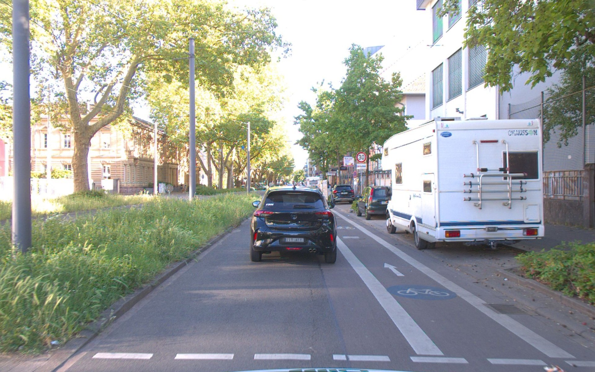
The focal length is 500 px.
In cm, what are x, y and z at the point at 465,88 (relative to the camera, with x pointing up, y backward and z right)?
(447, -2484, 808)

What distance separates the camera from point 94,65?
106 ft

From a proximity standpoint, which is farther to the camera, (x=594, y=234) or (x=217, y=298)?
(x=594, y=234)

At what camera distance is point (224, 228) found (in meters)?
15.9

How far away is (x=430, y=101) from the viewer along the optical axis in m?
31.2

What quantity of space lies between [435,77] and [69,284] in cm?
2812

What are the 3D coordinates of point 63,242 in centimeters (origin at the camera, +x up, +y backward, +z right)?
(-85, -754, -360)

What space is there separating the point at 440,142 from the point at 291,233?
3.71m

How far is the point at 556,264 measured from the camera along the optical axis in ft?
24.9

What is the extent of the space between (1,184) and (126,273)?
4099cm

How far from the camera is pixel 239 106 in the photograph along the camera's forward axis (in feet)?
251

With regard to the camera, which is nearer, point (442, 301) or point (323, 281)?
point (442, 301)

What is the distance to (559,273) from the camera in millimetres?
6871

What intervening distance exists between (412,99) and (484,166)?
28.4m

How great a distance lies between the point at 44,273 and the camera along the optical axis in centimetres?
604

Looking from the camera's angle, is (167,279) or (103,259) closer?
(103,259)

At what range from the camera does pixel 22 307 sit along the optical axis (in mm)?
4814

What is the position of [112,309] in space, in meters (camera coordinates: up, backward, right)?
(-1.40, -5.82, -2.20)

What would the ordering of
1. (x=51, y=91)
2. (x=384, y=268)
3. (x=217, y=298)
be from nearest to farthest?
(x=217, y=298) < (x=384, y=268) < (x=51, y=91)

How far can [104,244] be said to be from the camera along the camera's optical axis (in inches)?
340

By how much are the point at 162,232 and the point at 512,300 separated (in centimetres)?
611

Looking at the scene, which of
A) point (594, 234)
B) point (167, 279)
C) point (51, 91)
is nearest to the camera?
point (167, 279)

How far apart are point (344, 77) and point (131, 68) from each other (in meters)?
13.6
